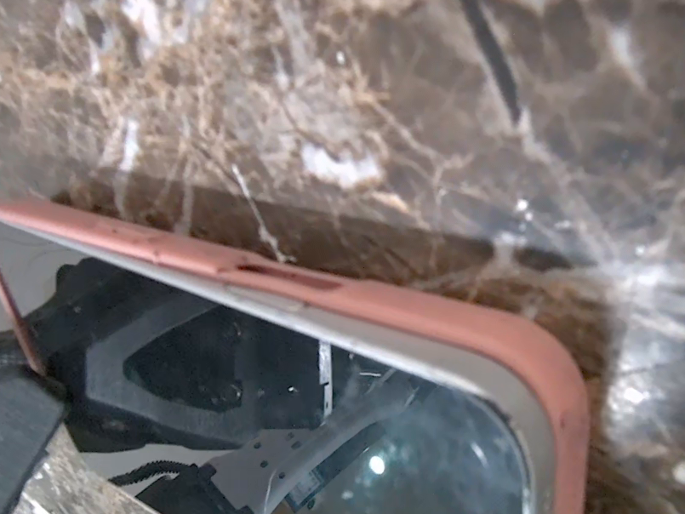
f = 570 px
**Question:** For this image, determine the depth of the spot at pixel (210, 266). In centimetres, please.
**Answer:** That's 10.7 cm.

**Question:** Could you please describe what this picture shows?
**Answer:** The picture shows a close-up of part of a phone in a pink case on a brown, veined stone-like surface, with its glossy dark screen reflecting mechanical equipment and a bright light, and a dark object visible at the lower left edge.

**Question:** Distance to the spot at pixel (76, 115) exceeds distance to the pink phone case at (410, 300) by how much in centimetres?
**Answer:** About 5.4 cm.

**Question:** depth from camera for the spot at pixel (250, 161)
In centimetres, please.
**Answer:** Estimated at 11.0 cm.

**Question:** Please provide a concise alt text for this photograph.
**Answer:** A phone in a pink case rests on a brown marbled surface.

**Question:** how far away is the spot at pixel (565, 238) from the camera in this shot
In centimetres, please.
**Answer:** The camera is 7.2 cm from the spot at pixel (565, 238).

